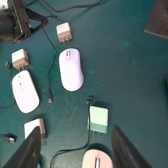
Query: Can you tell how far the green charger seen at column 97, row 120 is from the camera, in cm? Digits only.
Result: 26.2
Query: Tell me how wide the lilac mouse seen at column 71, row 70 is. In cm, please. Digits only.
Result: 5.6
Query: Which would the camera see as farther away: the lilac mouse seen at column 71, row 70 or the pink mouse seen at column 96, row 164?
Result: lilac mouse
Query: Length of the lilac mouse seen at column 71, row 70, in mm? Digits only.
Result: 114
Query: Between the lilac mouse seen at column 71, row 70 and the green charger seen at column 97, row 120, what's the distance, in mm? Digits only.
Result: 126
